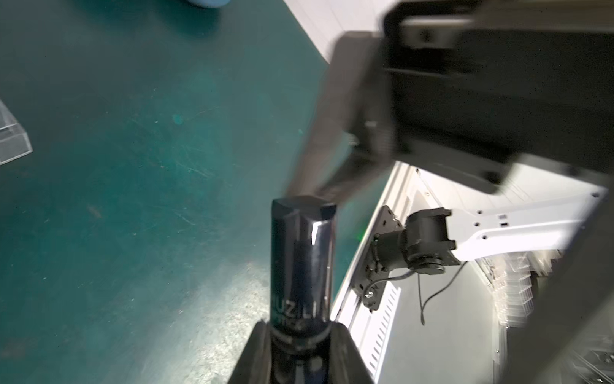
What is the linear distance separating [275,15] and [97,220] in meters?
0.463

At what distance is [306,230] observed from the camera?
0.235ft

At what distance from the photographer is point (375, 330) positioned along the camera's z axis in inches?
17.18

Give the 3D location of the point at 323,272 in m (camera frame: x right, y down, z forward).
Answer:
(0.005, 0.022, 0.076)

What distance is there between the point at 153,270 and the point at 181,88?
0.220m

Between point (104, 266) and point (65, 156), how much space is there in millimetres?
108

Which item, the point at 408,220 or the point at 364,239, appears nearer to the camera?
the point at 408,220

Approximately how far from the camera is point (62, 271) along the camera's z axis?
221 mm

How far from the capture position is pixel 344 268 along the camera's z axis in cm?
43.1

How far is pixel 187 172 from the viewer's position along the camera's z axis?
1.029ft

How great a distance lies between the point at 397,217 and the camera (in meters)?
0.563

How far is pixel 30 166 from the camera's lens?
0.225 meters

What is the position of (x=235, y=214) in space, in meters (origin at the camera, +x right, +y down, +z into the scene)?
(-0.096, 0.028, 0.339)

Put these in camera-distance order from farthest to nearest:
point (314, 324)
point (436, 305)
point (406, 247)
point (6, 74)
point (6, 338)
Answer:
point (436, 305) → point (406, 247) → point (6, 74) → point (6, 338) → point (314, 324)

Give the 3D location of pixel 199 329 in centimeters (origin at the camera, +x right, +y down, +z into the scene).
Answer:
(-11.7, 14.1, 27.6)

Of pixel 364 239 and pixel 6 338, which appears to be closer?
pixel 6 338

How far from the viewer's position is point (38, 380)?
7.71 inches

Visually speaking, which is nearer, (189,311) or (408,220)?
(189,311)

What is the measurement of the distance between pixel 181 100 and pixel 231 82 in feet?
0.297

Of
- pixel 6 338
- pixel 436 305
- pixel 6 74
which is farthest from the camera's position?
pixel 436 305

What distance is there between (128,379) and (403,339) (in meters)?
0.434

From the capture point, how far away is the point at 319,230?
7.3 centimetres

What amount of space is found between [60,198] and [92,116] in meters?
0.088
